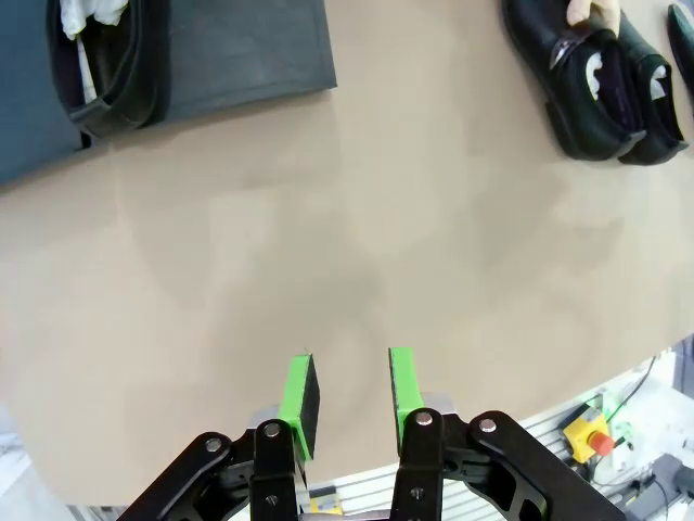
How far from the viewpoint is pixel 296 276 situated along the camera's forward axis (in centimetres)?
37.3

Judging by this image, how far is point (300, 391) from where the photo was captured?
12.2 cm

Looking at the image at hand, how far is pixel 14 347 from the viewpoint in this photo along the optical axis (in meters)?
0.330

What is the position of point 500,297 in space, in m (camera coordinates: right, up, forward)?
(0.167, -0.035, 0.410)

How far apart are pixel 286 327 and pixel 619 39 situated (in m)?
0.517

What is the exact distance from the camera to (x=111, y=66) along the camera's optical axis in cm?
22.6

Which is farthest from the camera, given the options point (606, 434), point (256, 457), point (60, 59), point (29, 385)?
point (606, 434)

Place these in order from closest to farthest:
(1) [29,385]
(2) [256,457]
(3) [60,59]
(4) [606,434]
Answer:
(2) [256,457] < (3) [60,59] < (1) [29,385] < (4) [606,434]

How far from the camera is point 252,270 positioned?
1.200 ft

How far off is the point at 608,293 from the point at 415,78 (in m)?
0.361

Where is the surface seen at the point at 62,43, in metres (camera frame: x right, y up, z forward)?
(-0.197, 0.153, 0.187)

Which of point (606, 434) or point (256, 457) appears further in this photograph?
point (606, 434)

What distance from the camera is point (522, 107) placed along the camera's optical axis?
388 millimetres

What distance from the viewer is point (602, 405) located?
2.005ft

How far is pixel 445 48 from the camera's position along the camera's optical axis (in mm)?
367

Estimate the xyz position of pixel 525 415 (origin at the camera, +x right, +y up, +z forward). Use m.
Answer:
(0.223, -0.187, 0.438)

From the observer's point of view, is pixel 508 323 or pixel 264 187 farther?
pixel 508 323

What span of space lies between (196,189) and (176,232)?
0.046 metres

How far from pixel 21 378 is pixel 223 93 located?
396 millimetres

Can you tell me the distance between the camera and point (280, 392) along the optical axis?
0.385 meters

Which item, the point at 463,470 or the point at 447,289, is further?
the point at 447,289

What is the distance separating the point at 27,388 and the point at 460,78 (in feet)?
1.980

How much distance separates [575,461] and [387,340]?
0.556 meters
